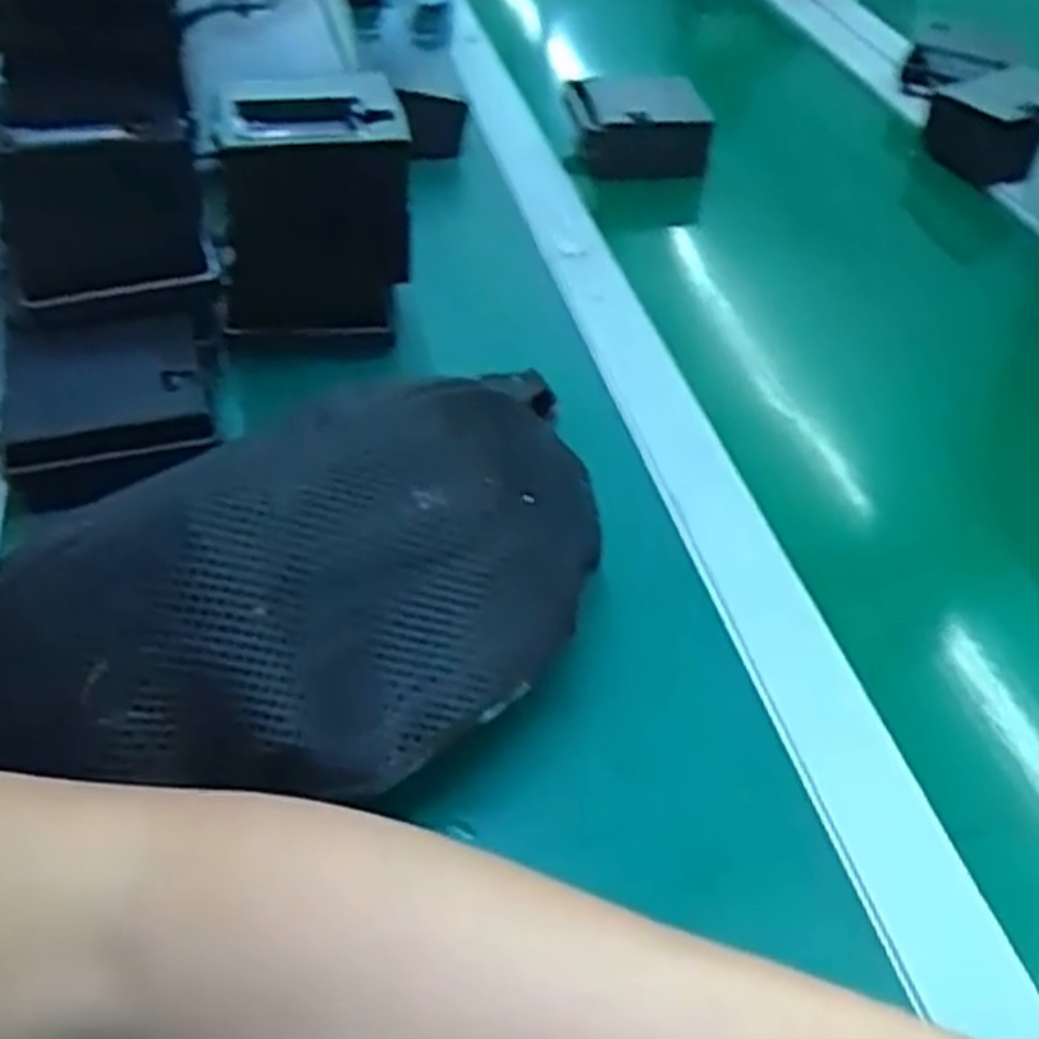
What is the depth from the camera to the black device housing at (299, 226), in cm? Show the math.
Edge pixels: (317, 75), (317, 345)
Real span across the view: about 13.8 cm
Span in the image = 345 - 75 = 270 px
Focal length: about 1080 px
Distance from the camera = focal length * real span / span in the image = 1080 * 13.8 / 270 = 55.2 cm
